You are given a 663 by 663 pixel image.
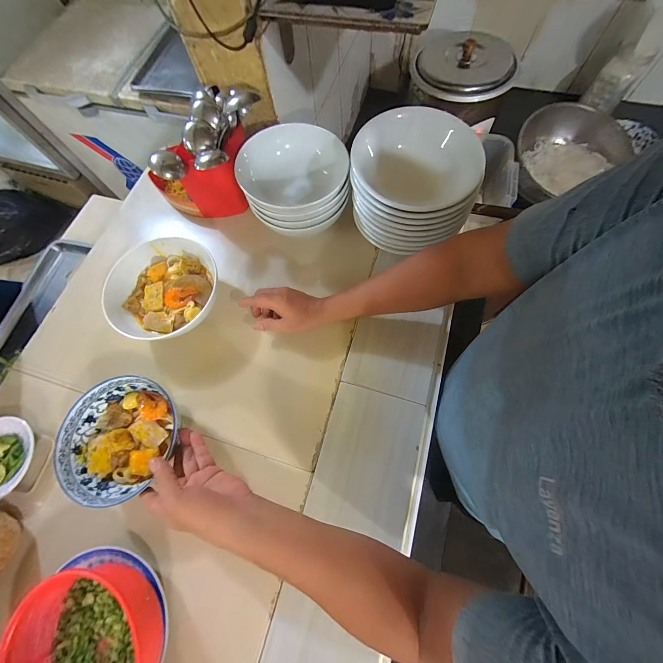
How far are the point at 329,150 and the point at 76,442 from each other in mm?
639

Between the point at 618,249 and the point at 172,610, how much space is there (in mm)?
653

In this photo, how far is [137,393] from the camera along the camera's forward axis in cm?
44.7

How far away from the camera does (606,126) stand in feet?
2.664

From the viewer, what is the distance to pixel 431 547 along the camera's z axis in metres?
0.723

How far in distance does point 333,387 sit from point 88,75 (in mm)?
1434

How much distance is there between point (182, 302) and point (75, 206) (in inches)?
86.61

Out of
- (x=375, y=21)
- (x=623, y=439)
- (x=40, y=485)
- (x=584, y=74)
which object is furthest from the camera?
(x=584, y=74)

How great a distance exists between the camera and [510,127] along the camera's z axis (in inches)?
45.49

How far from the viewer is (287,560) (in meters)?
0.301

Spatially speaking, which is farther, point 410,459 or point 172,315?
point 172,315

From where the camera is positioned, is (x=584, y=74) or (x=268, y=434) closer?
(x=268, y=434)

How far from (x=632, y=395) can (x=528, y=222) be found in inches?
7.48

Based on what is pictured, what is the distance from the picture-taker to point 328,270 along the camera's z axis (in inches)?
22.97

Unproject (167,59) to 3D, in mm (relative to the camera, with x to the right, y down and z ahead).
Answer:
(-577, -959, 987)

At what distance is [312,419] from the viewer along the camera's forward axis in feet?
1.548

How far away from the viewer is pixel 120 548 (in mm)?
408

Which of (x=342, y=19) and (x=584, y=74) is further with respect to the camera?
(x=584, y=74)

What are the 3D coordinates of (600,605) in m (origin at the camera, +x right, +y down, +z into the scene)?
(0.153, 0.156, 0.160)

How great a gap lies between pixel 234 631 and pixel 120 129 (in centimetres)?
157.4

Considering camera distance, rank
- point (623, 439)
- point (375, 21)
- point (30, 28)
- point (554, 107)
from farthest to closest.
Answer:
1. point (30, 28)
2. point (554, 107)
3. point (375, 21)
4. point (623, 439)

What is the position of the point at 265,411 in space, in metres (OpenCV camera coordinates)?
(-0.112, 0.136, 0.476)

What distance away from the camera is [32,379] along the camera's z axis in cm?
50.7
